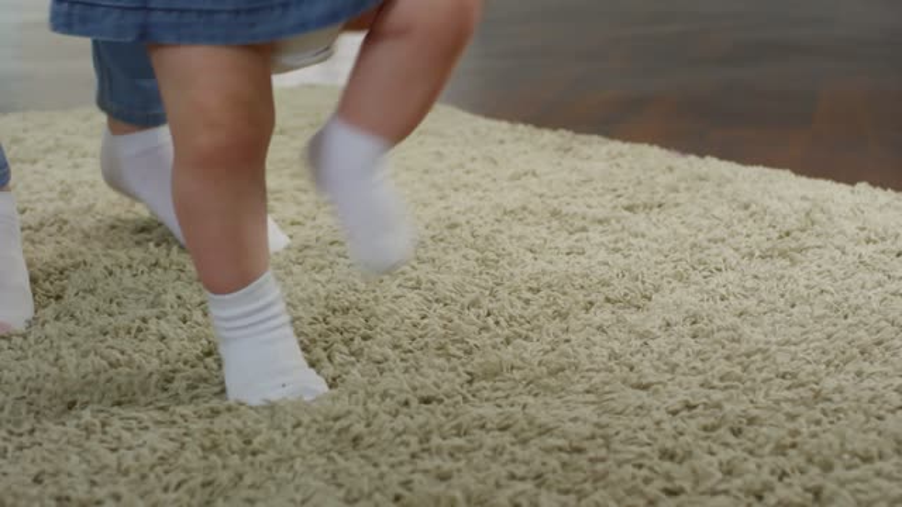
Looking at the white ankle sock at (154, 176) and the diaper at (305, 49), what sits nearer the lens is the diaper.
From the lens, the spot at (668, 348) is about 1.46 meters away.
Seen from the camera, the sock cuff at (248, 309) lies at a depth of 1.34 meters.
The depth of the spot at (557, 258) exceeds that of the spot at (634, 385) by 0.34 meters.
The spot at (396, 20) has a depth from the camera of 1.24 meters.
